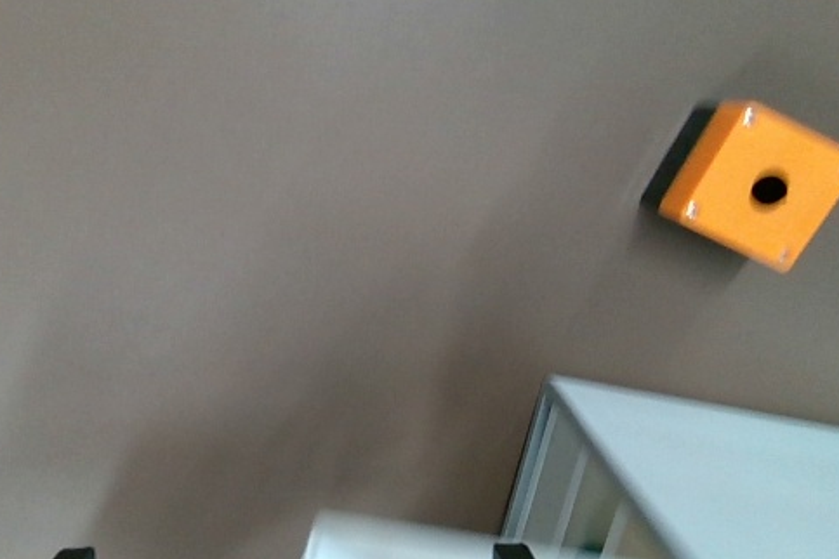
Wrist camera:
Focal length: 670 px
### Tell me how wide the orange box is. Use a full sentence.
From the image, the width of the orange box is estimated at 9.7 cm.

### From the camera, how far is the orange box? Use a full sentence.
The camera depth at the orange box is 39.3 cm.

